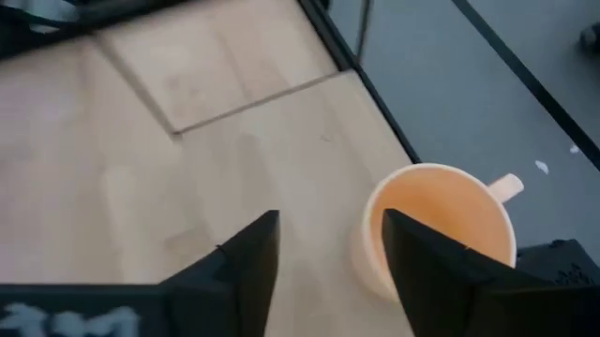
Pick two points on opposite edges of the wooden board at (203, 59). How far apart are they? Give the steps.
Physical span ≈ 23.0 cm
Opposite edges: (140, 81), (308, 23)
Span in the image = √((308 - 140)² + (81 - 23)²) = 178 px
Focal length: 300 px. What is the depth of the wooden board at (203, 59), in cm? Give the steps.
Distance from the camera = focal length · physical span / span in the image = 300 · 23.0 / 178 = 38.8 cm
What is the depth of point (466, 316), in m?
0.060
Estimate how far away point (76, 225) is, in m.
0.311
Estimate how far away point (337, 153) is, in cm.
28.7
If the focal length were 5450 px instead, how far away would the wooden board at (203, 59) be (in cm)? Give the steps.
Distance from the camera = focal length · physical span / span in the image = 5450 · 23.0 / 178 = 704.2 cm
